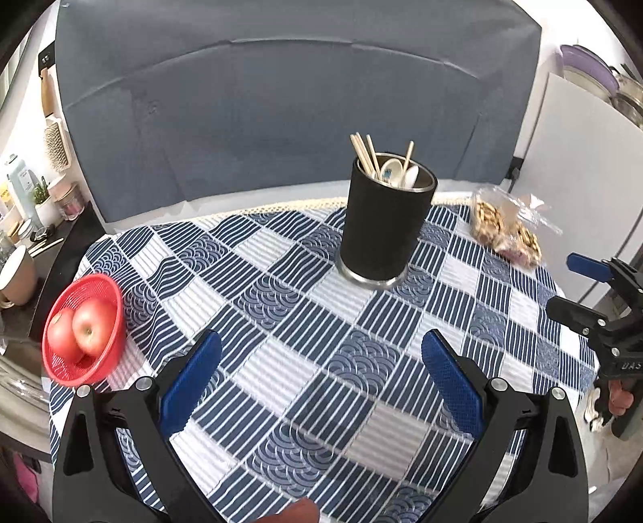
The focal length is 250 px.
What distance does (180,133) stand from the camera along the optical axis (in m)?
0.365

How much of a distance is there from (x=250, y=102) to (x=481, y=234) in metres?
0.512

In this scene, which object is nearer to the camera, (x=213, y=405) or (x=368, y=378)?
(x=213, y=405)

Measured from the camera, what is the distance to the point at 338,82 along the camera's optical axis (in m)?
0.372

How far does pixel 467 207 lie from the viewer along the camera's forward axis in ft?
1.754

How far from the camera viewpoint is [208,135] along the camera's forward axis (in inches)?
15.26

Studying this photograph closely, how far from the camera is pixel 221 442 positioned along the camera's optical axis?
19.7 centimetres

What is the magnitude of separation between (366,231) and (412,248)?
80 millimetres

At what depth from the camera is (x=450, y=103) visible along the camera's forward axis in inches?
17.07

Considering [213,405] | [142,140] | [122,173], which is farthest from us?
[122,173]

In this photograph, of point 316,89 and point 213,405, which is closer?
point 213,405

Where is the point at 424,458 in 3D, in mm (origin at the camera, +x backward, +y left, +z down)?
(-193, -115, 218)

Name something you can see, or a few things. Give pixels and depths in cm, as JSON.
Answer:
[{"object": "black utensil holder", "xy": [382, 229], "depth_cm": 28.8}, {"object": "grey backdrop", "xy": [281, 100], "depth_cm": 37.8}, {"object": "red basket", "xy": [117, 343], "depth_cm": 21.5}, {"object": "blue-and-white checked tablecloth", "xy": [281, 306], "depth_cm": 32.6}]

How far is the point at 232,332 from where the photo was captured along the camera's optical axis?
0.291 meters

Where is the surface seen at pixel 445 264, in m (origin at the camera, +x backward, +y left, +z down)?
(-0.397, -0.217, 0.005)

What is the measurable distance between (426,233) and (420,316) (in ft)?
0.635

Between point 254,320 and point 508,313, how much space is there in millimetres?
405

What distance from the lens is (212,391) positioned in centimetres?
23.7
